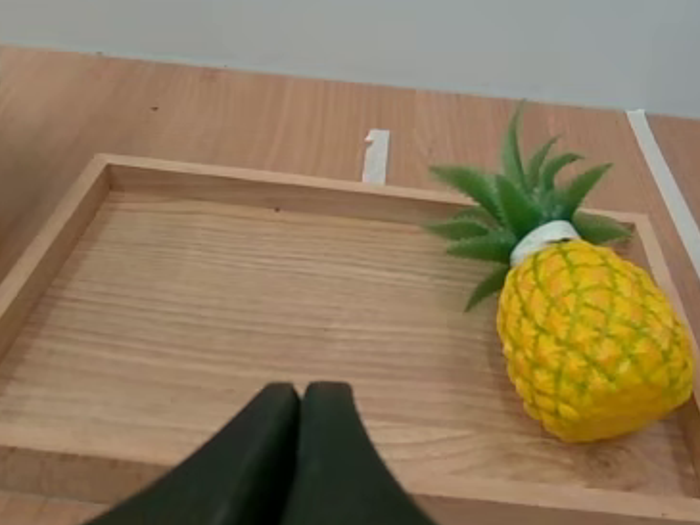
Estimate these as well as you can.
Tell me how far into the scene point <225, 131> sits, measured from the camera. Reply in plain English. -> About 42.0 centimeters.
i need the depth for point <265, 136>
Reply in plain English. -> Close to 41.7 centimeters.
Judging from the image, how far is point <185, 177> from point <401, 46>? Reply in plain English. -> Around 18.1 centimeters, point to point.
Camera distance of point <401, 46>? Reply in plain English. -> I'd say 45.6 centimeters.
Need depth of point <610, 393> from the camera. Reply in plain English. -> It's roughly 22.6 centimeters from the lens.
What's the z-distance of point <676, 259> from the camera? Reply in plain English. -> 35.2 centimeters from the camera.
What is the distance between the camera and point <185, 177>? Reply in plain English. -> The depth is 34.6 centimeters.
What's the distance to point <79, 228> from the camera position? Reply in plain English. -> 32.5 centimeters.
